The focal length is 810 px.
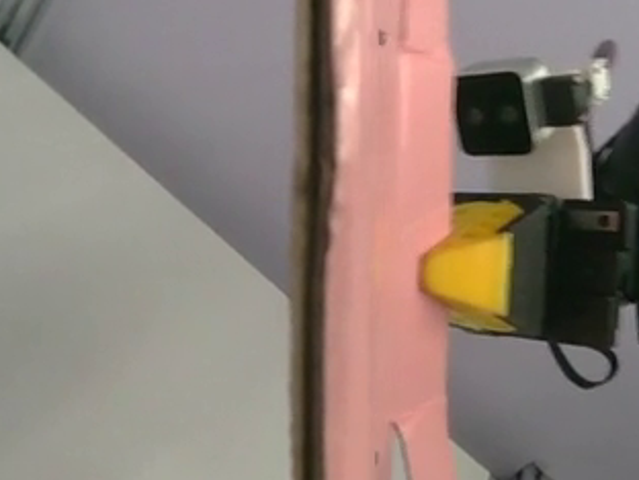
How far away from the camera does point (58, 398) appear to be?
1.715 ft

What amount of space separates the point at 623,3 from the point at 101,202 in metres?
0.51

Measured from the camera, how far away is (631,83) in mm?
746

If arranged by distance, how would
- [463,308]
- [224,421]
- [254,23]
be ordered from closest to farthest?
[463,308] → [224,421] → [254,23]

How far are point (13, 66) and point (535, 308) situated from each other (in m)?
0.67

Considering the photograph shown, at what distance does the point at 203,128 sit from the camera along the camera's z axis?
0.88 m

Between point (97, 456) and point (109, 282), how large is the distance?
0.602 ft

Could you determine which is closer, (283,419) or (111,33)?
(283,419)

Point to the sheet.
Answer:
(357, 273)

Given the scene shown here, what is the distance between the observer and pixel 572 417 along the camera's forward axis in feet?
2.81

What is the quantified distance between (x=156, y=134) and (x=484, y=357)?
0.43 metres

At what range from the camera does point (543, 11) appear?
0.75m

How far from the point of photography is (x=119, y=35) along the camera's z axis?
2.872ft

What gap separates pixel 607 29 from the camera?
0.74m

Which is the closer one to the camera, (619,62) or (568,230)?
(568,230)

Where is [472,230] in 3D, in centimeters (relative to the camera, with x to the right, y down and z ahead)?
(6.2, -0.4, 32.6)

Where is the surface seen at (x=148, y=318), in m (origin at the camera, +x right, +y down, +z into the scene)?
(-0.139, 0.064, 0.652)

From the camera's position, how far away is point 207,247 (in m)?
0.81
